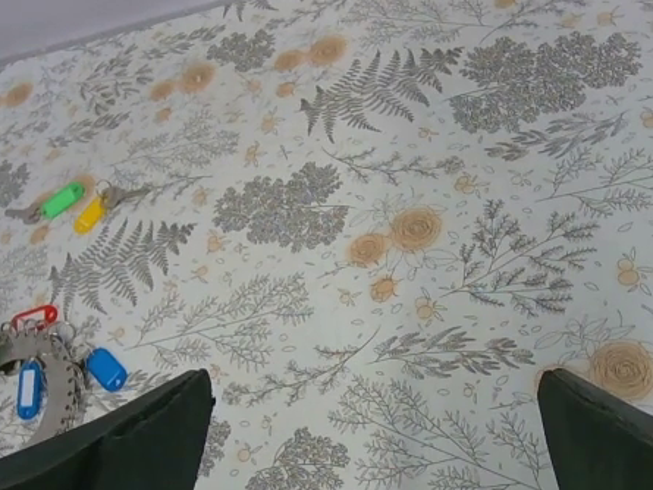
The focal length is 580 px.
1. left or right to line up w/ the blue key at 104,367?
Left.
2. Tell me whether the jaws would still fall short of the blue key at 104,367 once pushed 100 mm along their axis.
Yes.
